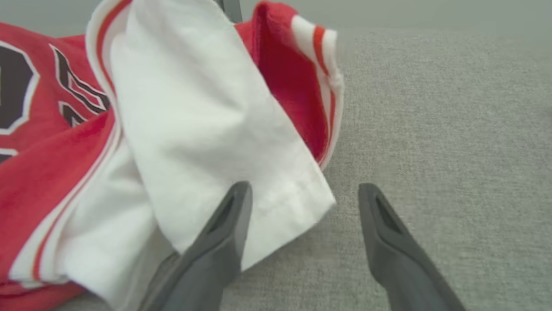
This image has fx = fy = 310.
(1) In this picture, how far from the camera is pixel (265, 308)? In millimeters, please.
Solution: 108 millimeters
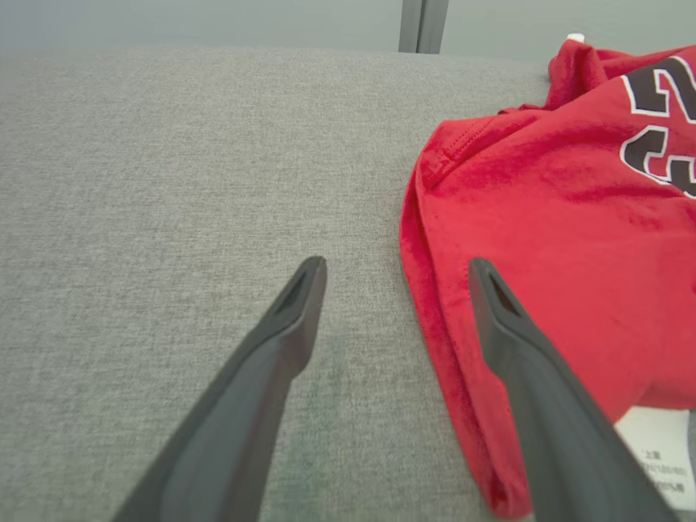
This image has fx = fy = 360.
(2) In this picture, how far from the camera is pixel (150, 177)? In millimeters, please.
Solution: 185 millimeters
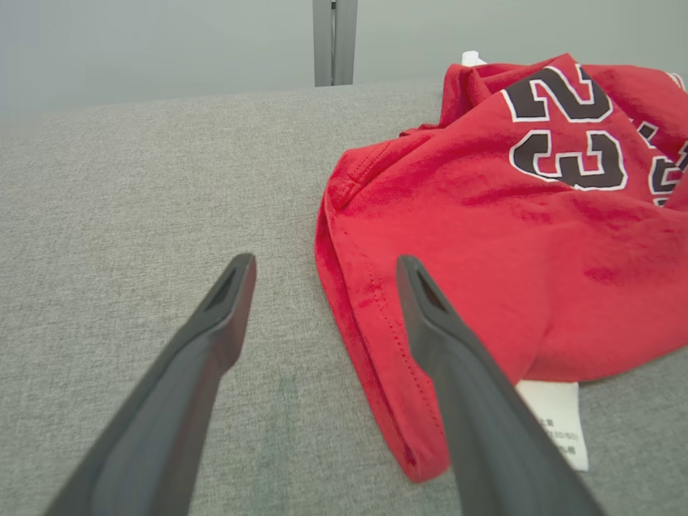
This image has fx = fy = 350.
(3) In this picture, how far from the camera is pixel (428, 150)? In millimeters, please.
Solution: 205 millimeters
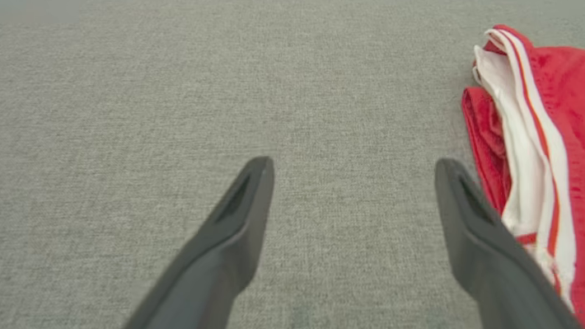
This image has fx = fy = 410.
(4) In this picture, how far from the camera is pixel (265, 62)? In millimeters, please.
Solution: 258 millimeters
